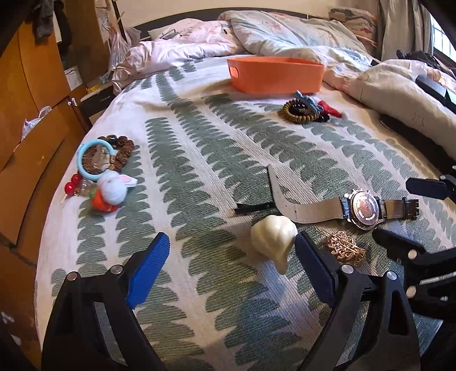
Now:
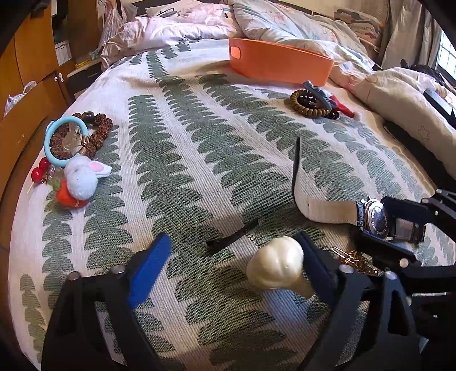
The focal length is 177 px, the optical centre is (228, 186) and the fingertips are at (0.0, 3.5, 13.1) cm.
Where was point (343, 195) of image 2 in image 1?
[327, 185]
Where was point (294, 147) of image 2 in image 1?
[283, 152]
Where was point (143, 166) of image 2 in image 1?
[164, 177]
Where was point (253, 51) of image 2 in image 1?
[249, 70]
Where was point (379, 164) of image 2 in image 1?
[365, 155]
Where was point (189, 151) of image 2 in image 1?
[199, 163]
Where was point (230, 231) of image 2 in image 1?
[232, 218]
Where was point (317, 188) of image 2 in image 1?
[303, 181]
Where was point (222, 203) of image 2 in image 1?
[225, 200]
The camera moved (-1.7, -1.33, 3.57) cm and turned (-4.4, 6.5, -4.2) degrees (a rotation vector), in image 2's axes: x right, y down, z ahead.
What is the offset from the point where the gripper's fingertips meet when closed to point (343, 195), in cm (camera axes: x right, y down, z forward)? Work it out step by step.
In image 1: (327, 185)
Lens distortion: too large to triangulate
Depth by eye ≈ 12.0 cm
Right of the camera ≈ 9.2 cm
Down from the camera ≈ 0.7 cm
Offset = (right, down, depth) - fingertips = (9.2, 0.7, 12.0) - (0.0, 3.5, 13.1) = (9.2, -2.8, -1.1) cm
Would the fingertips close on that exact spot? no
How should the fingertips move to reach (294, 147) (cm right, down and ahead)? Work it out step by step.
In image 1: (283, 152)
Lens distortion: small
Corrected for the turn = (283, 152) rotated by (4.4, -6.5, 4.2) degrees = (265, 142)
Parallax in x = 265 - 294 = -29 px
Pixels from centre = 265 - 228 = 37 px
Depth = (focal length * move right - pixels from centre * move ahead) / parallax = (177 * (-1.7) - 37 * 3.57) / (-29) = (-300.9 - 132.09) / (-29) = -432.99 / (-29) = 14.9 cm
Right of the camera ≈ 5.9 cm
Down from the camera ≈ -3.5 cm
Offset = (right, down, depth) - fingertips = (5.9, -3.5, 14.9) - (0.0, 3.5, 13.1) = (5.9, -7.0, 1.8) cm
Would the fingertips close on that exact spot? no
